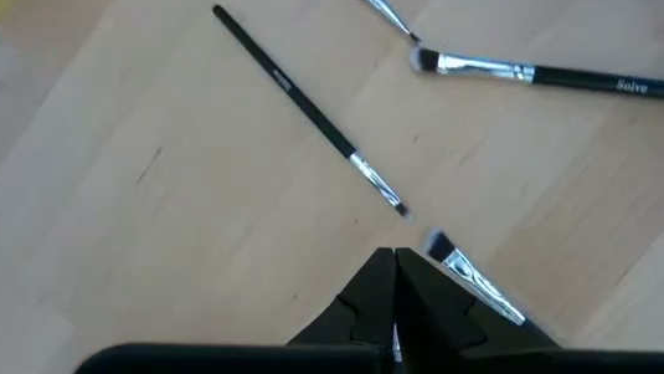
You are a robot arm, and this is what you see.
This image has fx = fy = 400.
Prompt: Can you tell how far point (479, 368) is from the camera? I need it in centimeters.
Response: about 4.9 centimetres

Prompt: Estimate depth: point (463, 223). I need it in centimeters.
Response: about 17.7 centimetres

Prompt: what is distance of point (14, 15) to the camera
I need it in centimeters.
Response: about 23.7 centimetres

